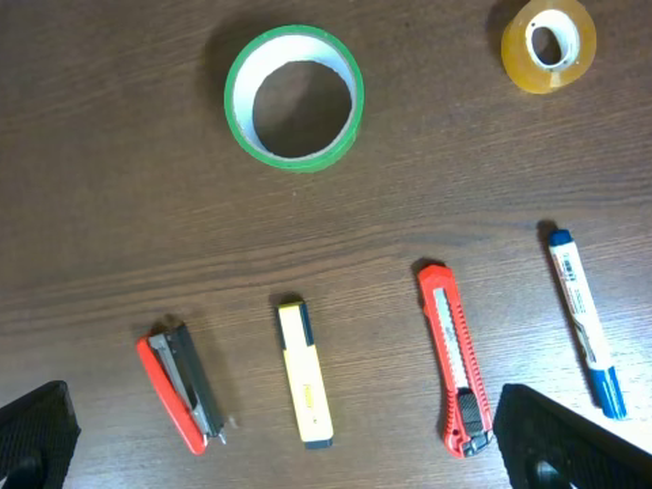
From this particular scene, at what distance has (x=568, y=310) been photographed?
331 millimetres

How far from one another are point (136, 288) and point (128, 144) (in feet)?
0.39

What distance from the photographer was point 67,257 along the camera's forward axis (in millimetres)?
356

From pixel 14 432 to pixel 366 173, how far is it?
0.940 ft

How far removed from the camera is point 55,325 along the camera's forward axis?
1.190 ft

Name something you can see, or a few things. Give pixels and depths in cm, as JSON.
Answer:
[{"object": "green tape roll", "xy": [235, 99], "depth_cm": 28.5}, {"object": "small yellowish roll", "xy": [515, 49], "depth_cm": 30.0}]

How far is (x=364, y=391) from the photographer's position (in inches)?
13.71

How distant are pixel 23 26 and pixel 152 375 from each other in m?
0.30

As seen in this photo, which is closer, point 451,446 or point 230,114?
point 230,114

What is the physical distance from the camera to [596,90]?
314 millimetres

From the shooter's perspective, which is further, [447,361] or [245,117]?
[447,361]

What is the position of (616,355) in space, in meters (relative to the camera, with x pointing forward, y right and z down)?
(0.332, 0.207, 0.079)

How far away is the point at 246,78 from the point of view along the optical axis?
0.974 feet

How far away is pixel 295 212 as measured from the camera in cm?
33.8

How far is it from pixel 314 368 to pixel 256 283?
8.0 cm

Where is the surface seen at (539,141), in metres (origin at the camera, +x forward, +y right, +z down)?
(0.320, 0.149, -0.072)

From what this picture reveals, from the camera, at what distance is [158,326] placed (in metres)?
0.36

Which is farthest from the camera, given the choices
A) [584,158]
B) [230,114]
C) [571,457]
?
[584,158]
